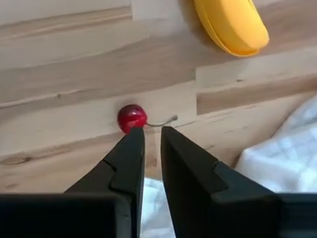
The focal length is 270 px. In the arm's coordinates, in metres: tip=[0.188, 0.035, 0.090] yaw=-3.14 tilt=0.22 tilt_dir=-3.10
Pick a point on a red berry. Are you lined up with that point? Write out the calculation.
Red berry: at (130, 118)
Going straight down, the gripper lands at: (115, 71)
Error right in the image ≈ 0.009 m
Error up in the image ≈ -0.036 m
Image right, in the arm's axes = (cos(yaw), sin(yaw)) = (cos(-3.14), sin(-3.14)) = (-1.000, -0.002)
Image up, in the arm's axes = (-sin(yaw), cos(yaw)) = (0.002, -1.000)
Move = error right × image right + error up × image up = 0.009 × (-1.000, -0.002) + (-0.036) × (0.002, -1.000) = (-0.009, 0.036) m
Goal = tip + move = (0.188, 0.035) + (-0.009, 0.036) = (0.179, 0.071) m
Distance to move = √((-0.009)² + 0.036²) = 0.037 m
Lined up (within 0.02 m)? 0.037 ≥ 0.02, so no
